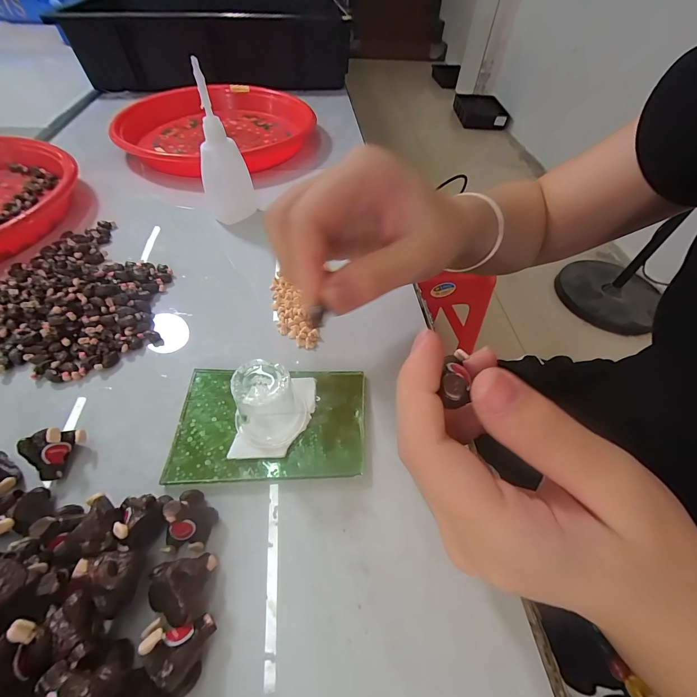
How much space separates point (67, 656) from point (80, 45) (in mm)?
692

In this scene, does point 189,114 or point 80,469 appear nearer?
point 80,469

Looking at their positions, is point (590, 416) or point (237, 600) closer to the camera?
point (237, 600)

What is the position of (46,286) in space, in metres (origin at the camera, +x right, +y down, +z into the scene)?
(-0.210, -0.043, 0.226)

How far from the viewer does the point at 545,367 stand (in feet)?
1.374

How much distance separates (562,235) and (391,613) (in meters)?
0.314

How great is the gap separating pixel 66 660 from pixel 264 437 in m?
0.099

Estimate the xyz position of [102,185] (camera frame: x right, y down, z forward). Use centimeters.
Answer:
(-26.0, -17.2, 34.4)

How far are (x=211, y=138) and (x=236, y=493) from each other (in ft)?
0.870

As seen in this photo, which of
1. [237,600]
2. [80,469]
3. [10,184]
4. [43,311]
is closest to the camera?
[237,600]

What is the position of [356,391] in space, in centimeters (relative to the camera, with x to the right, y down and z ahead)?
(0.5, 2.6, 19.7)

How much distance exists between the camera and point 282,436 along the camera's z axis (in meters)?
0.175

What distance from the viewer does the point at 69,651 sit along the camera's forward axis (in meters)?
0.109

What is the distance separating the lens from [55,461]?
0.528ft

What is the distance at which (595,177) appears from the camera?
0.254m

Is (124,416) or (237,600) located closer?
(237,600)

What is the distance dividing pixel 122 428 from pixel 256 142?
15.55 inches

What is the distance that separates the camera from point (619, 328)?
1257 mm

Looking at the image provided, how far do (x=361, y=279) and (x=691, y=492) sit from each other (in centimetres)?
35.0

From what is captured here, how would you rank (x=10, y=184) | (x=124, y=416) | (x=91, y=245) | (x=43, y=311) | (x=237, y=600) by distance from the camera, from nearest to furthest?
(x=237, y=600) < (x=124, y=416) < (x=43, y=311) < (x=91, y=245) < (x=10, y=184)

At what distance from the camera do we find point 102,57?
47.2 cm

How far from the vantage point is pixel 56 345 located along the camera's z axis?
0.206 meters

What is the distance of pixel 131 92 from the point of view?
1.704ft
